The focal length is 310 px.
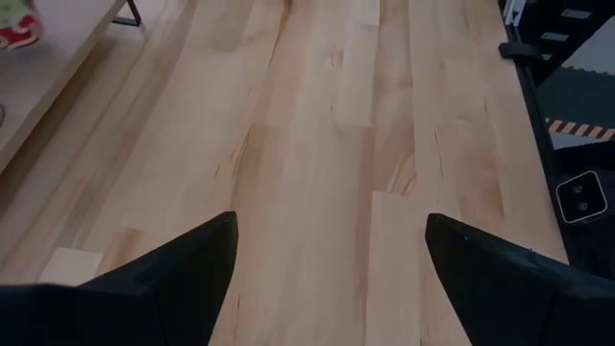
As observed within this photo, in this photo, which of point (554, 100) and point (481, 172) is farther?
point (554, 100)

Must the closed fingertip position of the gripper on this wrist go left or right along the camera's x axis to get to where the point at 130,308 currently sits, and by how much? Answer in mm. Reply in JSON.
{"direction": "left", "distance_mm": 40}

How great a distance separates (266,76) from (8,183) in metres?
0.283

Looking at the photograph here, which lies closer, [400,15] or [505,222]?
[505,222]

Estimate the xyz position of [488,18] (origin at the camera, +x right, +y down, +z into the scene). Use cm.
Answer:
(28.4, -25.0, 48.8)

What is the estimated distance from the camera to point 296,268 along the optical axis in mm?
279

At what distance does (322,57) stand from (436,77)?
15.5cm

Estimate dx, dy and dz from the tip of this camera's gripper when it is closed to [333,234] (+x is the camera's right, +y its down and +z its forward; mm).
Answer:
(13, 36, 188)

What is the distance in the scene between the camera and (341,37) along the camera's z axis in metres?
0.434

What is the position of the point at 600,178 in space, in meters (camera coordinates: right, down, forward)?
(0.273, 0.002, 0.289)

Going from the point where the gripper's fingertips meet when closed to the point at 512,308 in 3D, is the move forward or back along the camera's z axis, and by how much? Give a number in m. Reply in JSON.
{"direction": "back", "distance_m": 0.041}

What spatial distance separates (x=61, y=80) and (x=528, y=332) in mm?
402

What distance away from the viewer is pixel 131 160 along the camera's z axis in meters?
0.315

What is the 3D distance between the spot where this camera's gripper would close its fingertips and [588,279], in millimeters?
66

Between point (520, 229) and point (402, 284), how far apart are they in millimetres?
145

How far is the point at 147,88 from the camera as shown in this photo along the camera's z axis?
36.1 cm

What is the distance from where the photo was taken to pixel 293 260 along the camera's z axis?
28.2cm

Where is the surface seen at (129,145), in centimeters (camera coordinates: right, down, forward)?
(-18.9, -3.2, 32.3)

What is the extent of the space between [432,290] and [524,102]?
29.2cm

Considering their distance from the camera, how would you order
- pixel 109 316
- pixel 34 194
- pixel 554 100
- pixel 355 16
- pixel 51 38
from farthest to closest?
1. pixel 554 100
2. pixel 355 16
3. pixel 51 38
4. pixel 34 194
5. pixel 109 316

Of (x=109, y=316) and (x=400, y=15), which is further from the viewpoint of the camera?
(x=400, y=15)

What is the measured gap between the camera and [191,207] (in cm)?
29.8

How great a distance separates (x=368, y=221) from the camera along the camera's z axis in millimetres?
307

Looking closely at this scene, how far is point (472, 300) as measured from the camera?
8.3 cm

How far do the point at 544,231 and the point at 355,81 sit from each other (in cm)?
26.8

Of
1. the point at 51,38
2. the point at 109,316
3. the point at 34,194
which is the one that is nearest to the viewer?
the point at 109,316

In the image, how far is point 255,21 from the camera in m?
0.435
